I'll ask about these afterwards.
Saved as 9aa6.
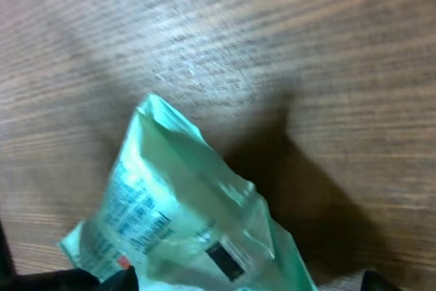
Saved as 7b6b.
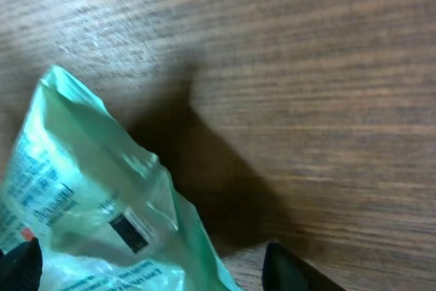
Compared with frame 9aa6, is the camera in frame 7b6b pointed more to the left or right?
Right.
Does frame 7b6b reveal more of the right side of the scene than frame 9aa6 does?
Yes.
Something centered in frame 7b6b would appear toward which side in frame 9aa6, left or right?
Right.
